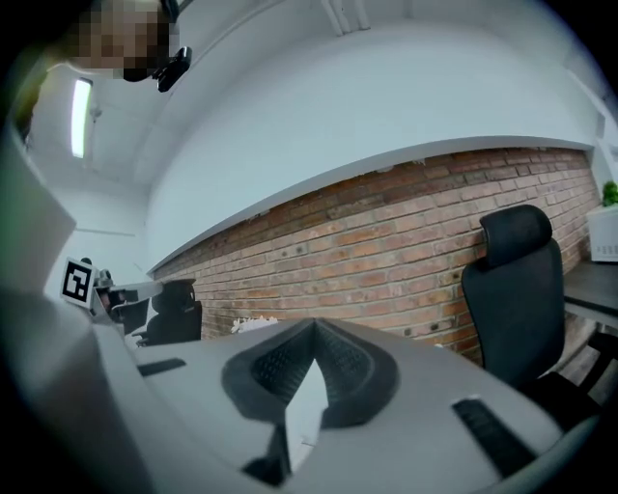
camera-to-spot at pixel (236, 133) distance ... 74.0 cm.
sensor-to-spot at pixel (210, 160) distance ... 83.5 cm.
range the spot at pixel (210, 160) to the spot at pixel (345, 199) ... 100.8 cm.
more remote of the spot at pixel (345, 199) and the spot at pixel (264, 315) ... The spot at pixel (264, 315).
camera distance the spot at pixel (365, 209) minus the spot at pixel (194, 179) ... -34.8 cm.
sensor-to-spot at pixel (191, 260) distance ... 107.8 cm.
